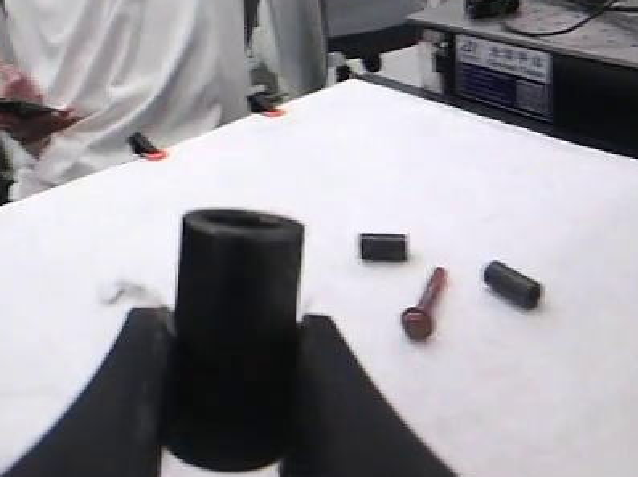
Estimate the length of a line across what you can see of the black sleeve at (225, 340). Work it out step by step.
Real span ≈ 1.7 cm
Edges: (176, 336), (298, 346)
Span in the image = √((298 - 176)² + (346 - 336)²) = 122 px
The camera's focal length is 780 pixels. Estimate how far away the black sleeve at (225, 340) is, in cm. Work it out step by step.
Depth = focal length · real span / span in the image = 780 · 1.7 / 122 = 10.9 cm
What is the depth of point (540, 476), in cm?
35.9
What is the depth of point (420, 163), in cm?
66.3
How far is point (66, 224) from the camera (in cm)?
66.1
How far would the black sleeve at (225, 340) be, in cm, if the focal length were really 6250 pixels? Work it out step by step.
Depth = focal length · real span / span in the image = 6250 · 1.7 / 122 = 87.1 cm
